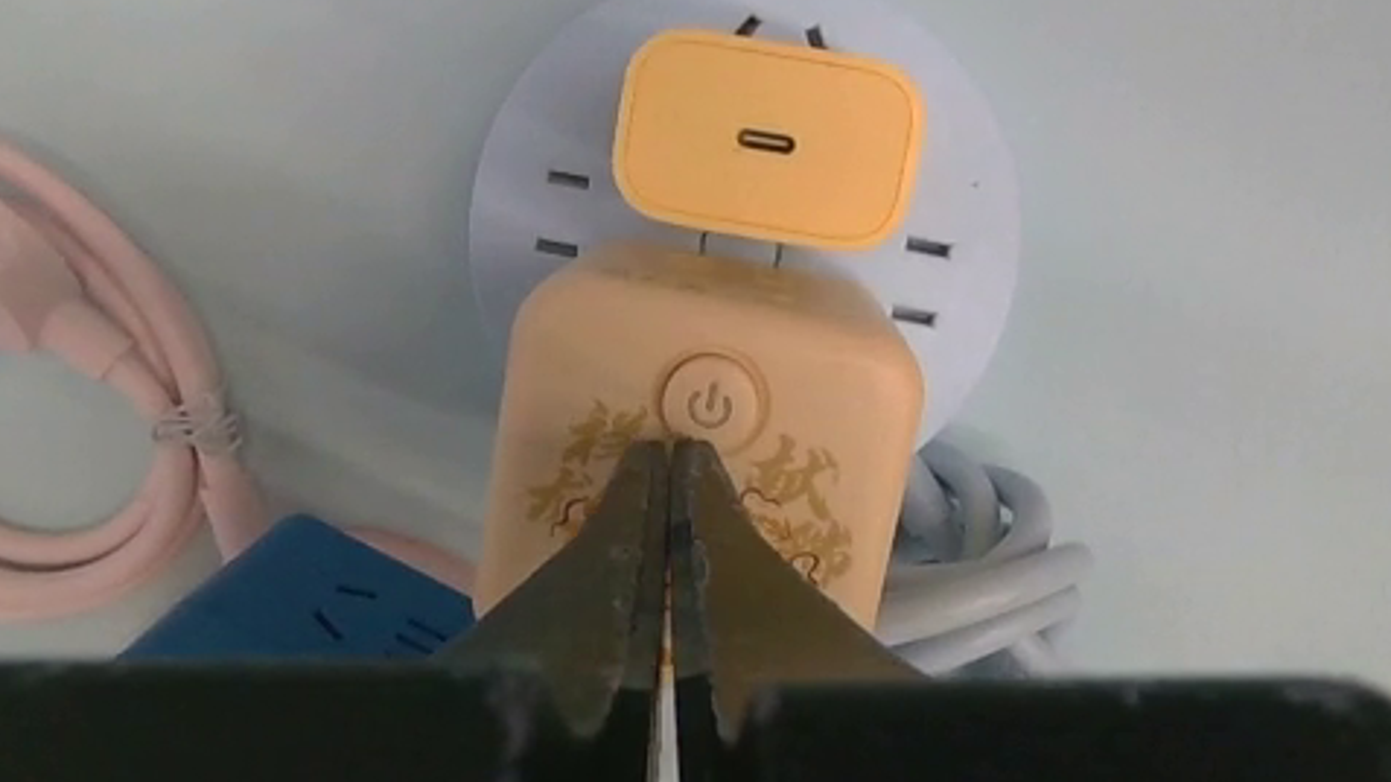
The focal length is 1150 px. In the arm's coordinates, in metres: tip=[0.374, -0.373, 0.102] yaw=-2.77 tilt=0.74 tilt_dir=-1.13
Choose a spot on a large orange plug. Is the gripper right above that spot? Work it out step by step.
Large orange plug: at (707, 392)
Where the gripper would land: (693, 339)
Error right in the picture ≈ 0.006 m
Error up in the picture ≈ 0.007 m, ignoring height (the point only appears below the landing spot because of the viewpoint)
Picture right, in the arm's axes = (cos(yaw), sin(yaw)) = (cos(-2.77), sin(-2.77)) = (-0.932, -0.363)
Picture up, in the arm's axes = (-sin(yaw), cos(yaw)) = (0.363, -0.932)
Move = error right * picture right + error up * picture up = 0.006 * (-0.932, -0.363) + 0.007 * (0.363, -0.932) = (-0.003, -0.009) m
Target = tip + move = (0.374, -0.373) + (-0.003, -0.009) = (0.371, -0.382) m
Distance to move = sqrt((-0.003)^2 + (-0.009)^2) = 0.009 m
Lined up (within 0.02 m)? 0.009 < 0.02, so yes
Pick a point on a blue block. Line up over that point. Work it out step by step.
Blue block: at (310, 614)
Where the gripper would land: (693, 339)
Error right in the picture ≈ -0.062 m
Error up in the picture ≈ -0.038 m
Picture right, in the arm's axes = (cos(yaw), sin(yaw)) = (cos(-2.77), sin(-2.77)) = (-0.932, -0.363)
Picture up, in the arm's axes = (-sin(yaw), cos(yaw)) = (0.363, -0.932)
Move = error right * picture right + error up * picture up = -0.062 * (-0.932, -0.363) + (-0.038) * (0.363, -0.932) = (0.044, 0.058) m
Target = tip + move = (0.374, -0.373) + (0.044, 0.058) = (0.418, -0.315) m
Distance to move = sqrt(0.044^2 + 0.058^2) = 0.073 m
Lined up before moving (within 0.02 m)? 0.073 >= 0.02, so no
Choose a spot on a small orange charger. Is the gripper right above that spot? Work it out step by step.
Small orange charger: at (774, 135)
Where the gripper would land: (693, 339)
Error right in the picture ≈ 0.016 m
Error up in the picture ≈ 0.040 m
Picture right, in the arm's axes = (cos(yaw), sin(yaw)) = (cos(-2.77), sin(-2.77)) = (-0.932, -0.363)
Picture up, in the arm's axes = (-sin(yaw), cos(yaw)) = (0.363, -0.932)
Move = error right * picture right + error up * picture up = 0.016 * (-0.932, -0.363) + 0.040 * (0.363, -0.932) = (0.000, -0.043) m
Target = tip + move = (0.374, -0.373) + (0.000, -0.043) = (0.374, -0.416) m
Distance to move = sqrt(0.000^2 + (-0.043)^2) = 0.043 m
Lined up (within 0.02 m)? 0.043 >= 0.02, so no
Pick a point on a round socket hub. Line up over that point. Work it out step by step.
Round socket hub: at (963, 124)
Where the gripper would land: (693, 339)
Error right in the picture ≈ 0.050 m
Error up in the picture ≈ 0.043 m
Picture right, in the arm's axes = (cos(yaw), sin(yaw)) = (cos(-2.77), sin(-2.77)) = (-0.932, -0.363)
Picture up, in the arm's axes = (-sin(yaw), cos(yaw)) = (0.363, -0.932)
Move = error right * picture right + error up * picture up = 0.050 * (-0.932, -0.363) + 0.043 * (0.363, -0.932) = (-0.031, -0.058) m
Target = tip + move = (0.374, -0.373) + (-0.031, -0.058) = (0.343, -0.431) m
Distance to move = sqrt((-0.031)^2 + (-0.058)^2) = 0.066 m
Lined up before moving (within 0.02 m)? 0.066 >= 0.02, so no
